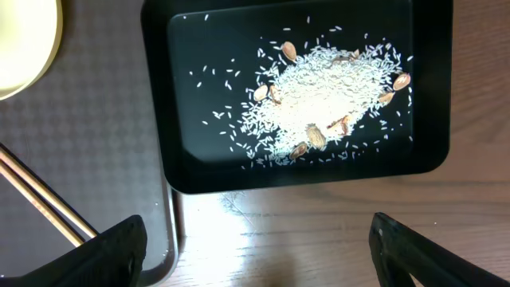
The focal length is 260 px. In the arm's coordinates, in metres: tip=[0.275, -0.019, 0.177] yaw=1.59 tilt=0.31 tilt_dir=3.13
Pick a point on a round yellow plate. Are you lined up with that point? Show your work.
Round yellow plate: pixel (30, 17)
Going straight down, the gripper lands at: (251, 153)
Offset right in the image ≈ -0.221 m
Offset up in the image ≈ 0.137 m
Image right, in the arm's axes = (cos(yaw), sin(yaw)) = (cos(1.59), sin(1.59)) = (-0.019, 1.000)
Image up, in the arm's axes = (-sin(yaw), cos(yaw)) = (-1.000, -0.019)
Move = offset right × image right + offset up × image up = -0.221 × (-0.019, 1.000) + 0.137 × (-1.000, -0.019) = (-0.133, -0.224) m
Target = tip + move = (0.275, -0.019) + (-0.133, -0.224) = (0.142, -0.243) m
Distance to move = √((-0.133)² + (-0.224)²) = 0.261 m
Lined up (within 0.02 m)? 0.261 ≥ 0.02, so no
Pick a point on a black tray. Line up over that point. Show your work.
Black tray: pixel (190, 43)
Going straight down, the gripper lands at: (251, 153)
Offset right in the image ≈ -0.064 m
Offset up in the image ≈ 0.114 m
Image right, in the arm's axes = (cos(yaw), sin(yaw)) = (cos(1.59), sin(1.59)) = (-0.019, 1.000)
Image up, in the arm's axes = (-sin(yaw), cos(yaw)) = (-1.000, -0.019)
Move = offset right × image right + offset up × image up = -0.064 × (-0.019, 1.000) + 0.114 × (-1.000, -0.019) = (-0.113, -0.066) m
Target = tip + move = (0.275, -0.019) + (-0.113, -0.066) = (0.162, -0.085) m
Distance to move = √((-0.113)² + (-0.066)²) = 0.131 m
Lined up to begin with (within 0.02 m)? 0.131 ≥ 0.02, so no
